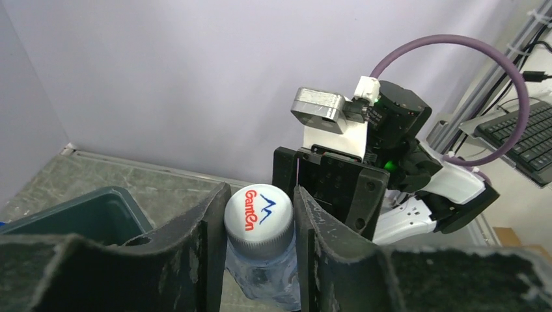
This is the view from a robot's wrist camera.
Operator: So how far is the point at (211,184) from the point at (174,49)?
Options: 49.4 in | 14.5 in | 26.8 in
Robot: 14.5 in
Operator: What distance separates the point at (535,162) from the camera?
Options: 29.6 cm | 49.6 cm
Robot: 49.6 cm
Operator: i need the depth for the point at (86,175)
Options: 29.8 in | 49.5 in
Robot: 29.8 in
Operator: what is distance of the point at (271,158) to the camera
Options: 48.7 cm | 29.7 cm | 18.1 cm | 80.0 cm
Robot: 80.0 cm
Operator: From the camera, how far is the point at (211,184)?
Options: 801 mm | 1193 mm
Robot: 801 mm
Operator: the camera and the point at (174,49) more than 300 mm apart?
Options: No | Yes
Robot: Yes
